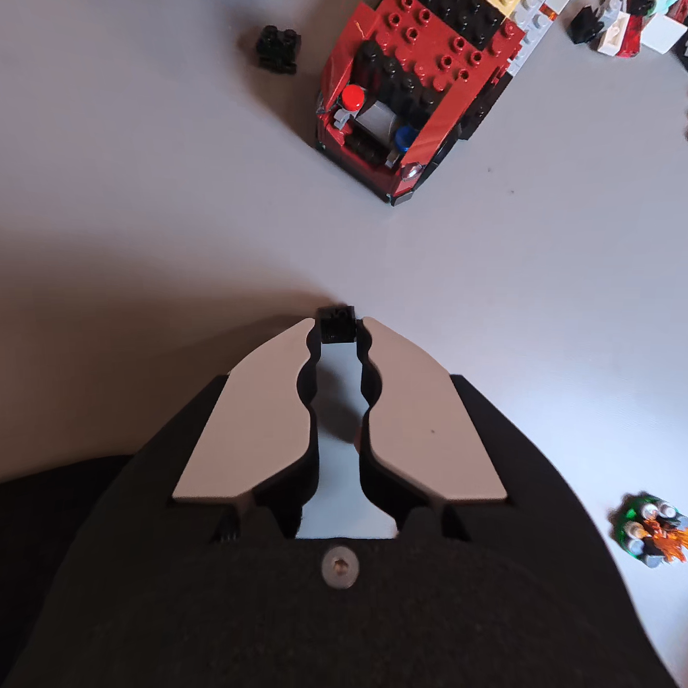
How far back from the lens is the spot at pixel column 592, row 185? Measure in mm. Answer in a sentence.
Along the camera's viewing axis, the spot at pixel column 592, row 185 is 152mm out.

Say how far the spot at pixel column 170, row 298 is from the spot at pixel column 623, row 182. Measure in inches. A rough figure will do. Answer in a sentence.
distance from the spot at pixel column 170, row 298 to the spot at pixel column 623, row 182 is roughly 9in

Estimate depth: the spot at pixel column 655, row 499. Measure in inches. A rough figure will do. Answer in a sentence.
The spot at pixel column 655, row 499 has a depth from the camera of 6in.

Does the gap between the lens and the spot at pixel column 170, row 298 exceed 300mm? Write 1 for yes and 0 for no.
0

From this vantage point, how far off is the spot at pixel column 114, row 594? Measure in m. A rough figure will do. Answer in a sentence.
The spot at pixel column 114, row 594 lies at roughly 0.05m from the camera.

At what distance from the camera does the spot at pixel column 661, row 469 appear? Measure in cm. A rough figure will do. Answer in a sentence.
The spot at pixel column 661, row 469 appears at a camera distance of 16cm.

